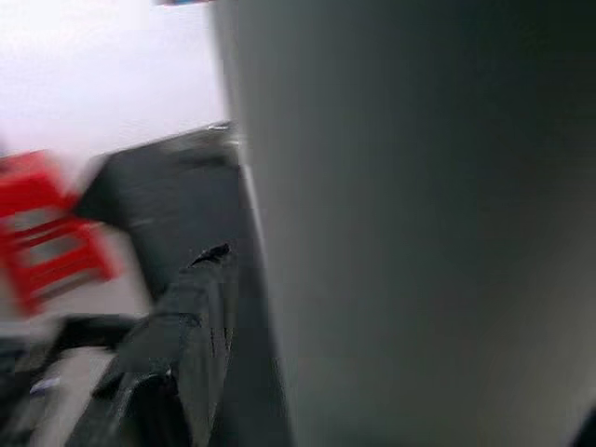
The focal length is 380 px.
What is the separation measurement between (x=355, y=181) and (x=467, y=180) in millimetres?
16

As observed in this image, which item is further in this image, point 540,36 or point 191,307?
point 191,307

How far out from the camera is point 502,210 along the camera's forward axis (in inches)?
2.06

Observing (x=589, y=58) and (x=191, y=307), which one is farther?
(x=191, y=307)

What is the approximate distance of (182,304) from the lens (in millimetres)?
76

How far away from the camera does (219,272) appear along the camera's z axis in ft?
0.299

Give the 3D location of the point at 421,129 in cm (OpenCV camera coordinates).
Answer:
(1.8, -1.3, 5.5)

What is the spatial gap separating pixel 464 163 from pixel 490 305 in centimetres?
2.6

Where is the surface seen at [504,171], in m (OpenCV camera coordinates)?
(0.028, -0.007, 0.051)

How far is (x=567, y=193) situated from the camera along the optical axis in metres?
0.049

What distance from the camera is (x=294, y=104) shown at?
5.8 centimetres

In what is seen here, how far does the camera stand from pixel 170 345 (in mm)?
66

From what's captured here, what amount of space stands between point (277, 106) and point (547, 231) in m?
0.043

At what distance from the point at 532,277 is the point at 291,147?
0.134 ft

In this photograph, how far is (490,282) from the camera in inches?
2.38

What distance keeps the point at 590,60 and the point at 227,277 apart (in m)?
0.078

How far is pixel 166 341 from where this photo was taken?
67 mm

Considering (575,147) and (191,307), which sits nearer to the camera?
(575,147)

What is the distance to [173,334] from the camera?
6.8cm

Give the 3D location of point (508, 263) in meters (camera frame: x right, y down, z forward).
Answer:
(0.032, 0.006, 0.056)
